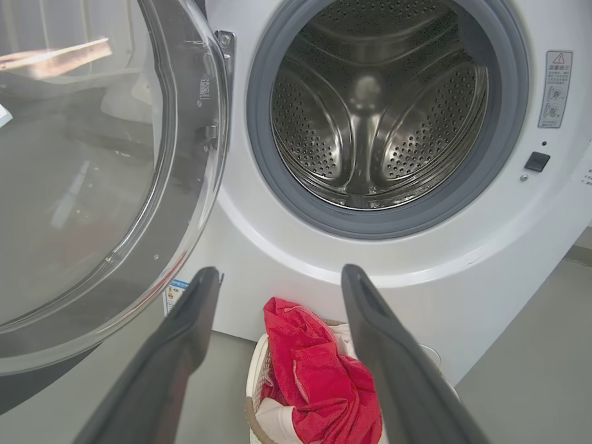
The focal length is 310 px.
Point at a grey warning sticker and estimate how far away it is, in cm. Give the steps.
Location: (555, 90)
Edges: (550, 128), (560, 51)
Apparent size = √((560 − 550)² + (128 − 51)²) = 78 px
Actual size ≈ 8.3 cm
Depth = focal length × actual size ÷ apparent size = 310 × 8.3 ÷ 78 = 33.0 cm
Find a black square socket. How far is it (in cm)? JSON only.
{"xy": [537, 160], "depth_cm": 38.1}
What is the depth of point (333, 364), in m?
0.510
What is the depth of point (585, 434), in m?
0.617
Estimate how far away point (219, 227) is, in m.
0.518
